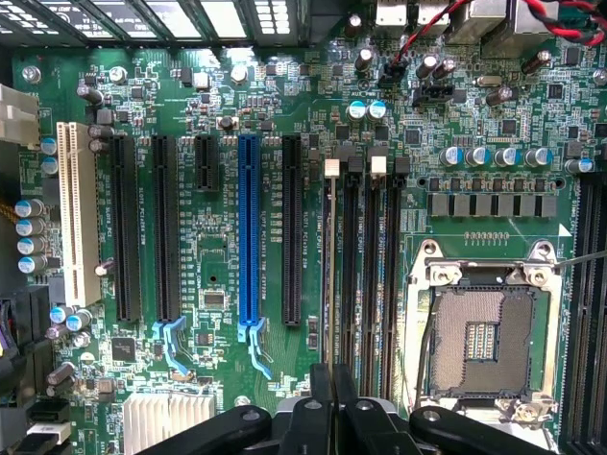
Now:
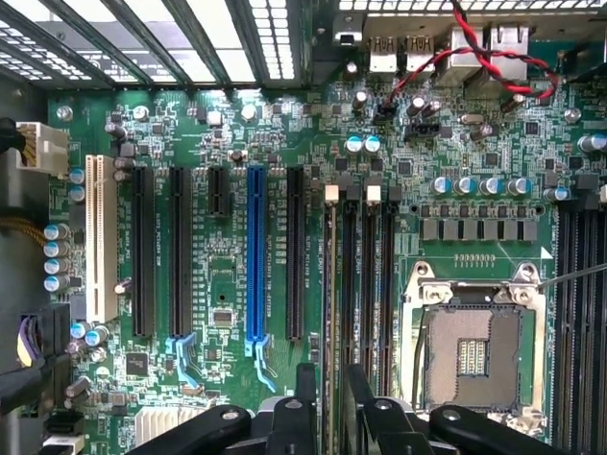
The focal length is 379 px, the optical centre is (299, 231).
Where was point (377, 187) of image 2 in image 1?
[383, 158]
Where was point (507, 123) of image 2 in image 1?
[528, 85]
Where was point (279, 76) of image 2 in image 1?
[273, 30]
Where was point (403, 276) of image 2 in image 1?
[409, 256]
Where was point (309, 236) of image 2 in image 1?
[307, 212]
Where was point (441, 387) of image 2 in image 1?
[447, 372]
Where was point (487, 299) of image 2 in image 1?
[499, 280]
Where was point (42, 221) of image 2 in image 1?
[13, 196]
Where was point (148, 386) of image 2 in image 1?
[136, 372]
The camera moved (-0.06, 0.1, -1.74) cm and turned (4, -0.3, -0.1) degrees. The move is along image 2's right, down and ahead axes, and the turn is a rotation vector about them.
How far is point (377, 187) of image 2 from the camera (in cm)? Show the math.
Same point in image 1: (383, 158)
Lens distortion: small
Without the rotation = (383, 158) rotated by (-4, 0.3, 0.1) degrees = (384, 185)
Disparity in x = 384 - 377 = 7 px, too small to triangulate
Depth ≈ 18.5 cm
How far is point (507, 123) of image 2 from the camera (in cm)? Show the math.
Same point in image 1: (528, 85)
Lens distortion: small
Without the rotation = (528, 85) rotated by (-4, 0.3, 0.1) degrees = (525, 115)
Disparity in x = 525 - 507 = 18 px
Pixels from centre = 525 - 299 = 226 px
Depth = (focal length * move right - pixels from centre * move ahead) / disparity = (379 * (-0.06) - 226 * (-1.74)) / 18 = (-22.74 - (-393.24)) / 18 = 370.5 / 18 = 20.6 cm
